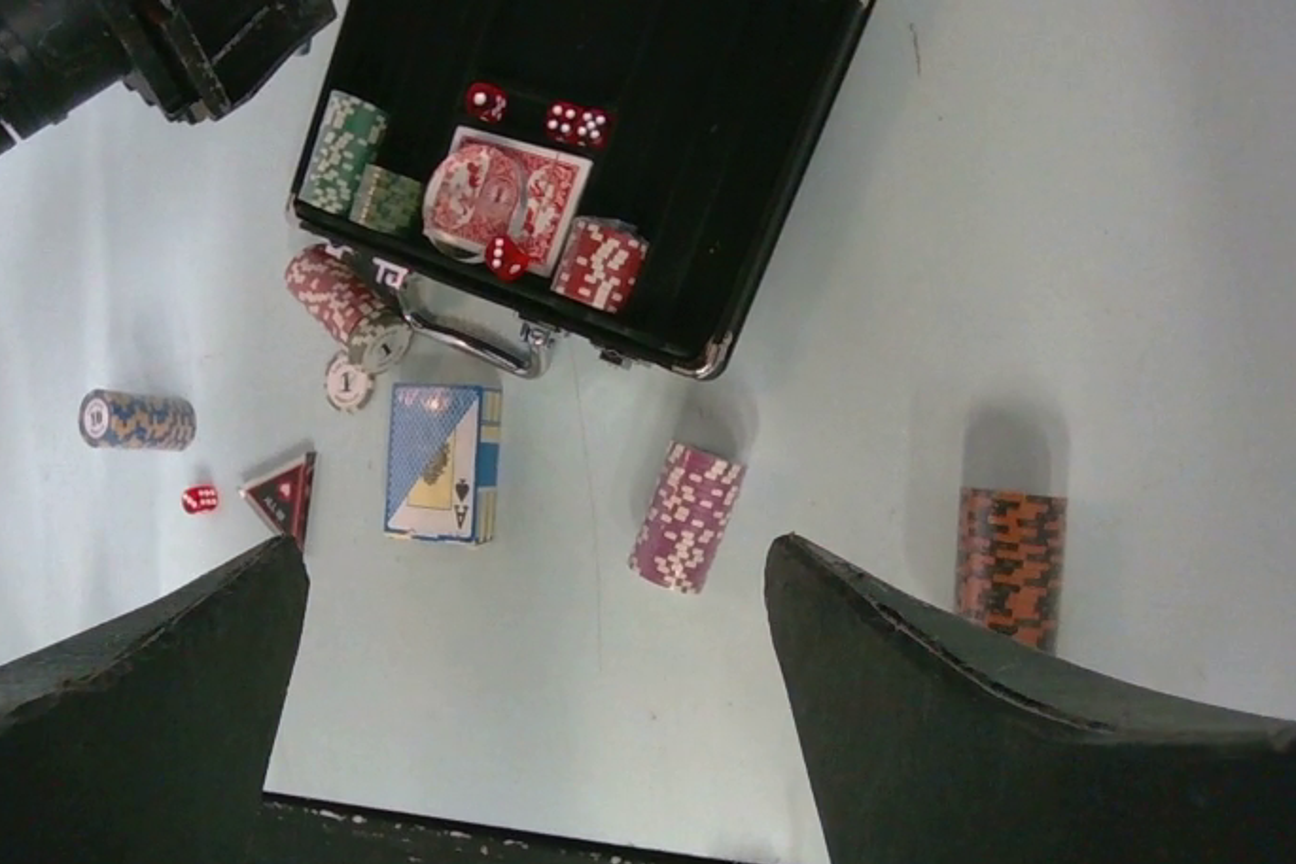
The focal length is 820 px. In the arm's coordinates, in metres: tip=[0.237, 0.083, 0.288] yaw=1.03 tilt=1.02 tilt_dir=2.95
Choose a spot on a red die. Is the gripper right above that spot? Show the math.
Red die: at (485, 99)
Going straight down, the gripper lands at: (818, 511)
Gap right in the picture ≈ -0.168 m
Gap up in the picture ≈ 0.233 m
Picture right, in the arm's axes = (cos(yaw), sin(yaw)) = (cos(1.03), sin(1.03)) = (0.515, 0.857)
Picture up, in the arm's axes = (-sin(yaw), cos(yaw)) = (-0.857, 0.515)
Move = gap right × picture right + gap up × picture up = -0.168 × (0.515, 0.857) + 0.233 × (-0.857, 0.515) = (-0.286, -0.024) m
Target = tip + move = (0.237, 0.083) + (-0.286, -0.024) = (-0.049, 0.059) m
Length of the move = √((-0.286)² + (-0.024)²) = 0.287 m
Lined up (within 0.02 m)? 0.287 ≥ 0.02, so no
